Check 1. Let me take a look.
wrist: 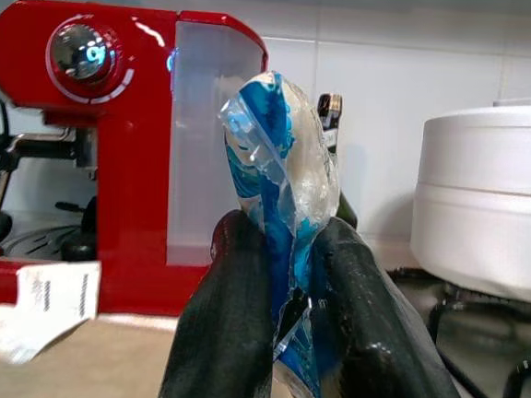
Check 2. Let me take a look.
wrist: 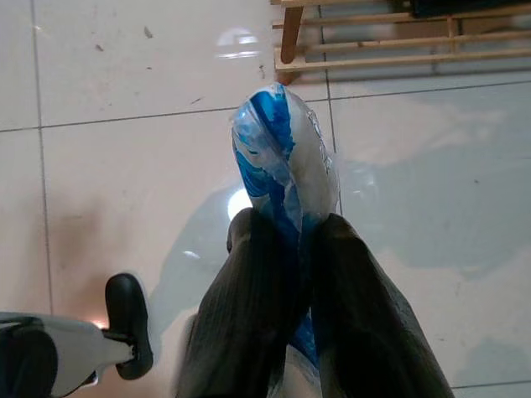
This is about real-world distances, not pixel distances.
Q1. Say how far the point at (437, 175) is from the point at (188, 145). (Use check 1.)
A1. Roughly 256 millimeters in a straight line.

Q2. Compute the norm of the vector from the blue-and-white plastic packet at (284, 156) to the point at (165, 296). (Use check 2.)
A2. ~642 millimeters

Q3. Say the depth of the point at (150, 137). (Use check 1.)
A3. The camera is 333 millimeters from the point at (150, 137).

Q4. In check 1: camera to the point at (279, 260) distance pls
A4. Depth: 79 millimeters.

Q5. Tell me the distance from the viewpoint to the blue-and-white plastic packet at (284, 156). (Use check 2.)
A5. It's roughly 70 millimeters from the lens.

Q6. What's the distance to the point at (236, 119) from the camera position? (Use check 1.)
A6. 74 millimeters or so.

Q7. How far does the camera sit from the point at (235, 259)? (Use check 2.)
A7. I'd estimate 67 millimeters.

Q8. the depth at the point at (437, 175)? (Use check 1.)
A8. Somewhere near 389 millimeters.

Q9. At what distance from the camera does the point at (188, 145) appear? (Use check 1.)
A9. 337 millimeters from the camera.

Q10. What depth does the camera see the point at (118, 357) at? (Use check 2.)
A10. Close to 522 millimeters.

